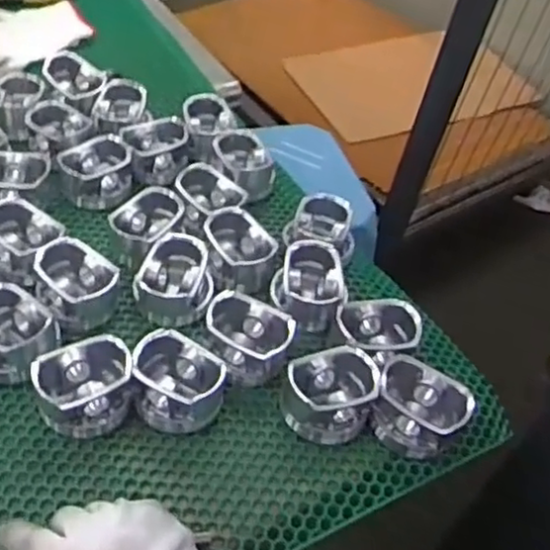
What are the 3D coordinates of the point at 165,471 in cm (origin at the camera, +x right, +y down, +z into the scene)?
(-8.7, 15.6, 53.4)

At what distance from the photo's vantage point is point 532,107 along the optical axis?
1461mm

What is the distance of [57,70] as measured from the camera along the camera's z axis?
0.835 m

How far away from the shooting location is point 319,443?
23.14 inches

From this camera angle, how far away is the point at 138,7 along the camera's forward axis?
1.042 m

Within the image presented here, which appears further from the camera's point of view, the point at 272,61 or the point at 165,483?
the point at 272,61

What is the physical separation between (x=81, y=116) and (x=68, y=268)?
230mm

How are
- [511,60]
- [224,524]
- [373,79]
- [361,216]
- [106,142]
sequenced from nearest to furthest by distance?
1. [224,524]
2. [106,142]
3. [361,216]
4. [511,60]
5. [373,79]

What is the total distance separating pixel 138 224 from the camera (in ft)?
2.278

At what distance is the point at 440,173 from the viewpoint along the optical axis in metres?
1.420

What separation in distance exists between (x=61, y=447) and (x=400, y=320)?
316mm

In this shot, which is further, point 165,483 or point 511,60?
point 511,60

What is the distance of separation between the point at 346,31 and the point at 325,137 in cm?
90.3

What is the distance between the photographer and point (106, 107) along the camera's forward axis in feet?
2.615

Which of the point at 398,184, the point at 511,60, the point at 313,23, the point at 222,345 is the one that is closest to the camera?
the point at 222,345

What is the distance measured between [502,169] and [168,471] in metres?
1.289

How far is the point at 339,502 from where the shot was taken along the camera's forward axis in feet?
1.771

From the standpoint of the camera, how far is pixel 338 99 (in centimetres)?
173.2

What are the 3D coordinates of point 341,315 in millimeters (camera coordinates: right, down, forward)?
(59, 36, 606)

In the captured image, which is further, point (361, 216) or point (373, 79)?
point (373, 79)

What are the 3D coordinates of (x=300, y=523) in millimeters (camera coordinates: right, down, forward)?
(19, 192, 523)

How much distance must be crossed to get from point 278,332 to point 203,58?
705 mm

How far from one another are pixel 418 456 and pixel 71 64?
613mm
